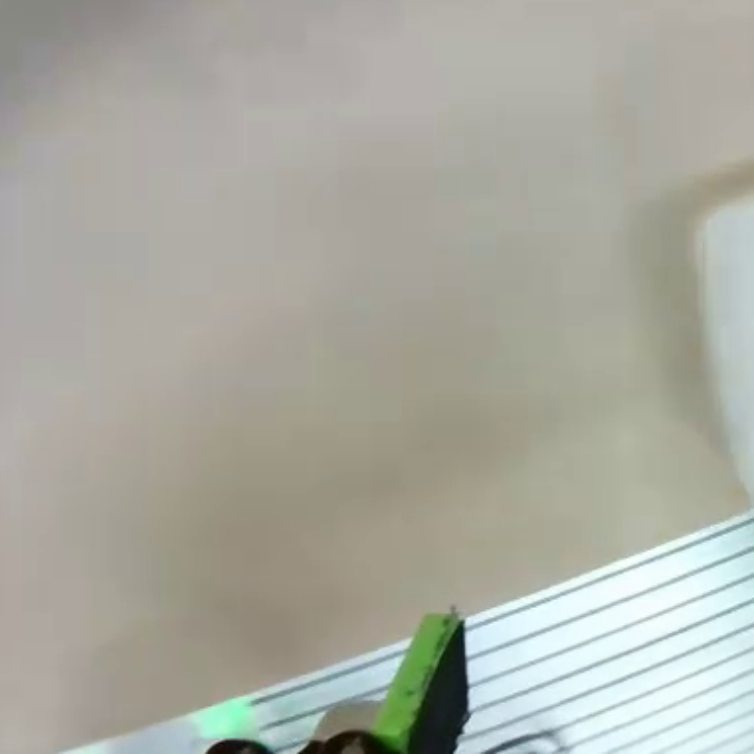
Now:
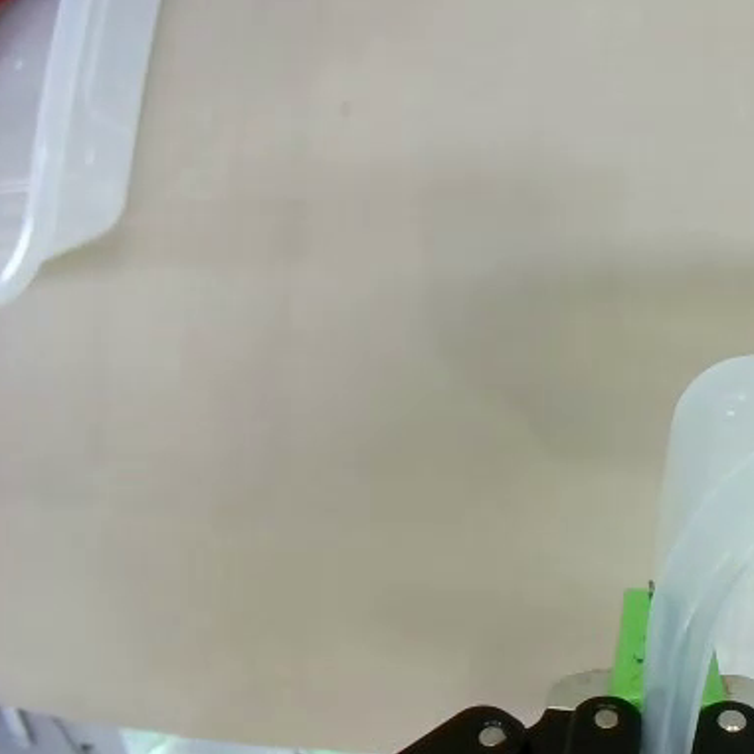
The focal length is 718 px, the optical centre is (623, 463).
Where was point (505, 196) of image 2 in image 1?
[49, 195]
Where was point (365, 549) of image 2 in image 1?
[83, 532]
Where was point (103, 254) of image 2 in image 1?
out of view
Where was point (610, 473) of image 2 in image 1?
[226, 384]
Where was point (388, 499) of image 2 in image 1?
[77, 483]
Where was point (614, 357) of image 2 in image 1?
[179, 281]
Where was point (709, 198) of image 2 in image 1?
[201, 105]
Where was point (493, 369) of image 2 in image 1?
[96, 338]
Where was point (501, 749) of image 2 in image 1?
on the gripper
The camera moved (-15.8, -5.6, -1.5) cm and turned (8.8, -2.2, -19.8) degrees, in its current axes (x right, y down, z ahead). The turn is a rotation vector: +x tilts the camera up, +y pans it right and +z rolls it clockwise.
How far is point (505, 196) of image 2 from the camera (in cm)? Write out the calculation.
Same point in image 1: (49, 195)
Lens distortion: too large to triangulate
Estimated depth ~ 28.8 cm
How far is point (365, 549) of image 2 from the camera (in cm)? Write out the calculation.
Same point in image 1: (83, 532)
Lens distortion: too large to triangulate
Estimated depth ~ 33.3 cm
